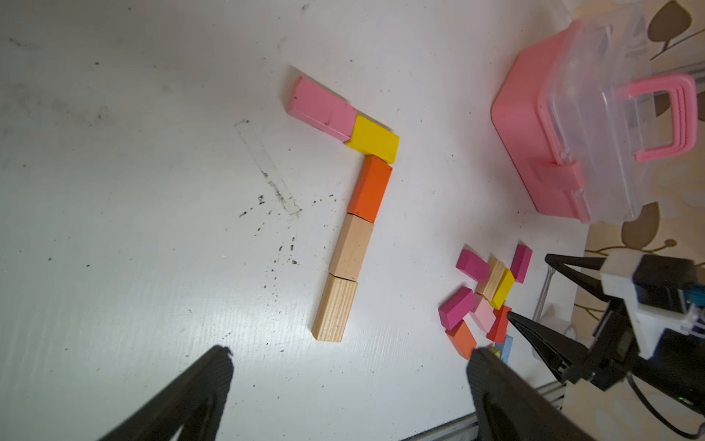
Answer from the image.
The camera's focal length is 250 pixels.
**Question:** Is the gripper going to be short of the plain wood block at column 339, row 293 even after moving 2 inches in the direction it points? Answer yes or no.
**Answer:** yes

**Question:** In this image, is the pale pink block at column 317, row 106 less than 10 inches from the tips of the fingers? Answer yes or no.
**Answer:** yes

**Question:** Report the distance the orange block at column 365, row 201 lies ahead of the fingertips along the gripper's heading. A rough figure will do. Answer in a sentence.
**Answer:** The orange block at column 365, row 201 lies ahead of the gripper tips, along the gripper axis, by 7 inches.

**Question:** Which way is the orange block at column 365, row 201, left or right of the gripper jaws? Answer in a sentence.
**Answer:** In the photo, the orange block at column 365, row 201 is found to the right of the gripper.

**Question:** What's the straight-line gap from fingertip to the yellow block at column 373, row 140? A rough figure will do. Answer in a sentence.
**Answer:** The gap from the gripper tips to the yellow block at column 373, row 140 is around 8 inches.

